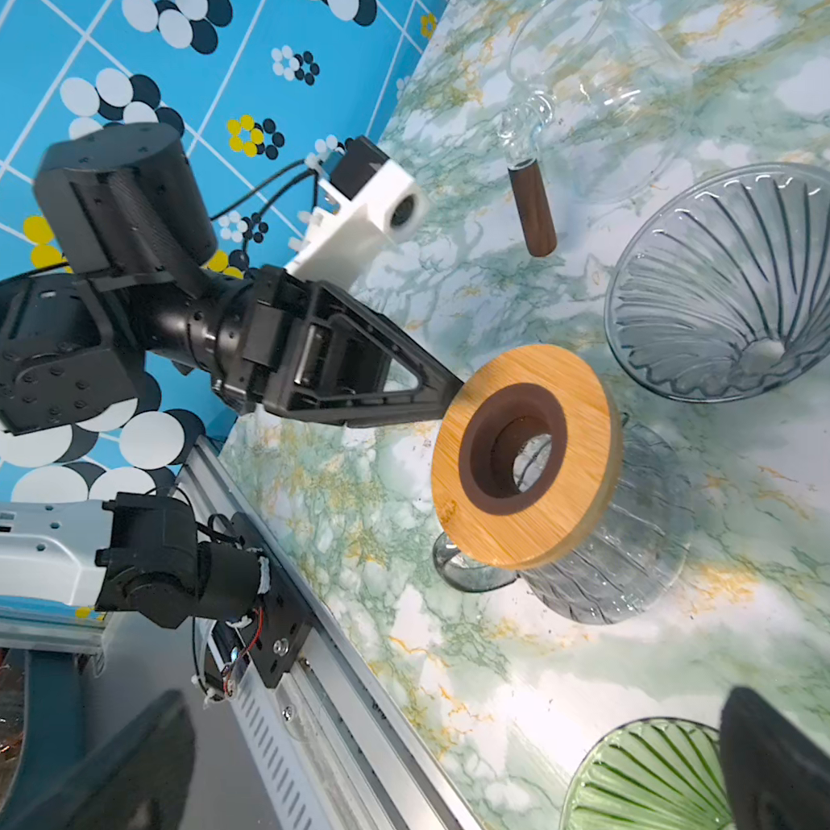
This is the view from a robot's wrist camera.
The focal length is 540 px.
the green dripper at (641, 811) along-axis offset from the jaw tips (millimeters) ... 62
range to the dark wooden handle at (532, 208) from gripper tips (millimeters) ... 332
jaw alignment to the green dripper at (641, 811) (millimeters; positive means right and down) ... [74, 142]
